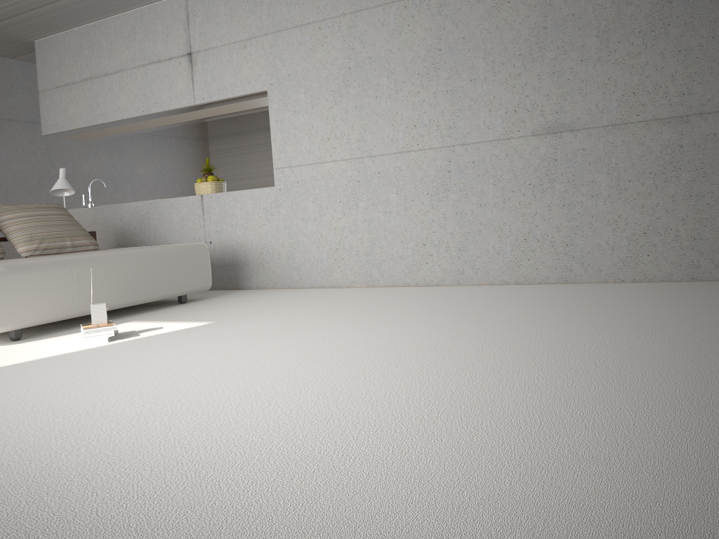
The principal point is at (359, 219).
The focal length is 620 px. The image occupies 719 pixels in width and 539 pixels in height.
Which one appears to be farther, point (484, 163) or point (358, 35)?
point (358, 35)

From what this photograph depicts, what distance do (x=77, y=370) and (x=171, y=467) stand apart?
5.26 ft

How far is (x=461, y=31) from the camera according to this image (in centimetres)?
517

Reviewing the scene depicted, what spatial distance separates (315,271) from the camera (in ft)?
19.5

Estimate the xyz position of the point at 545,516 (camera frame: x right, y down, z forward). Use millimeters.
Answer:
(382, 612, 1277)

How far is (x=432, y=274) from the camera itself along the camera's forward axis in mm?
5380

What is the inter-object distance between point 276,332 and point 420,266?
203 centimetres

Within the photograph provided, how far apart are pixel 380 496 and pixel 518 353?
1428 millimetres

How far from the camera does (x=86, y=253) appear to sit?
17.0ft

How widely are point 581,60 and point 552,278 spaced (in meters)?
1.70

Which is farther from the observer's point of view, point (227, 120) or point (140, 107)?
point (227, 120)

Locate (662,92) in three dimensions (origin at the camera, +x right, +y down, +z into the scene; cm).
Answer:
(219, -92, 449)

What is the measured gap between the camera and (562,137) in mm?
4828

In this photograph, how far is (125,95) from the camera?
23.0 ft

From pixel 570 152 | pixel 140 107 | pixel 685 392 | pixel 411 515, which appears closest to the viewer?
pixel 411 515

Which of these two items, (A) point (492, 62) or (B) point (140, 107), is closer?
(A) point (492, 62)

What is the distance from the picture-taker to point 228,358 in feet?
10.0

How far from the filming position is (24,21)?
23.0 ft

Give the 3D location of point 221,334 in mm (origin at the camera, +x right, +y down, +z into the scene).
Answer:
(-839, 697, 3774)

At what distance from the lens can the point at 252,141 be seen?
11284 mm

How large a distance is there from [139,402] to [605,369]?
1.78 meters

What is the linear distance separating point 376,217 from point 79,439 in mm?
3828

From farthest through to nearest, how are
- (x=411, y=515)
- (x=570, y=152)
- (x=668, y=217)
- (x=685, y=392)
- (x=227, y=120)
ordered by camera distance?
(x=227, y=120) > (x=570, y=152) > (x=668, y=217) > (x=685, y=392) > (x=411, y=515)
